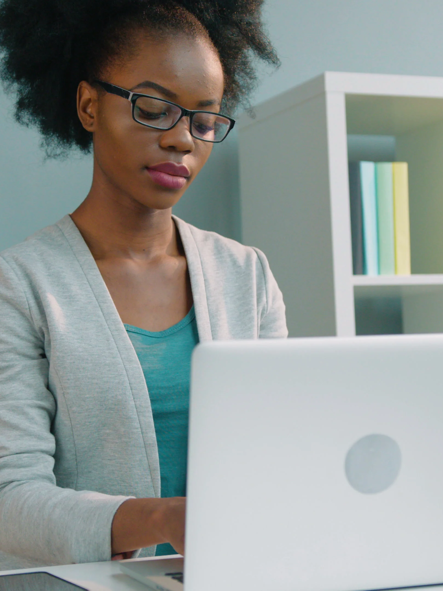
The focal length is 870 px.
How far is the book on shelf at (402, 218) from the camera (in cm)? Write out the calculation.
Endpoints: (400, 161), (403, 275)
Actual span ≈ 24.2 cm
Span in pixels = √((403 - 400)² + (275 - 161)²) = 114 px
Distance = focal length · actual span / span in pixels = 870 · 24.2 / 114 = 184.7 cm
